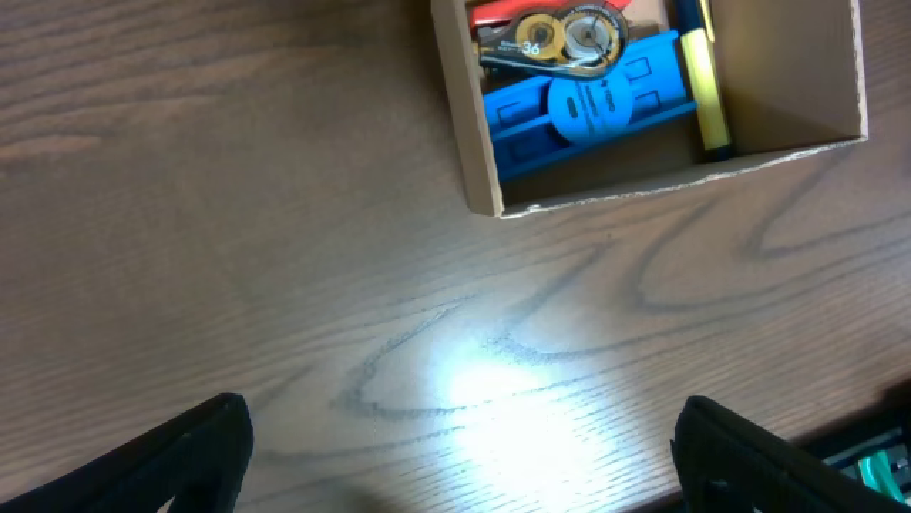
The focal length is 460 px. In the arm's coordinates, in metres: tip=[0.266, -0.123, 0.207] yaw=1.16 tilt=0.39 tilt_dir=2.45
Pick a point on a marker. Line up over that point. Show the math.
Marker: pixel (693, 40)
Spot straight below the gripper: (421, 280)
Gap right in the picture ≈ 0.172 m
Gap up in the picture ≈ 0.156 m
Picture right, in the arm's axes = (cos(yaw), sin(yaw)) = (cos(1.16), sin(1.16)) = (0.399, 0.917)
Picture up, in the arm's axes = (-sin(yaw), cos(yaw)) = (-0.917, 0.399)
Move = gap right × picture right + gap up × picture up = 0.172 × (0.399, 0.917) + 0.156 × (-0.917, 0.399) = (-0.074, 0.220) m
Target = tip + move = (0.266, -0.123) + (-0.074, 0.220) = (0.192, 0.097) m
Length of the move = √((-0.074)² + 0.220²) = 0.232 m
Lined up before the move (within 0.02 m)? 0.232 ≥ 0.02, so no
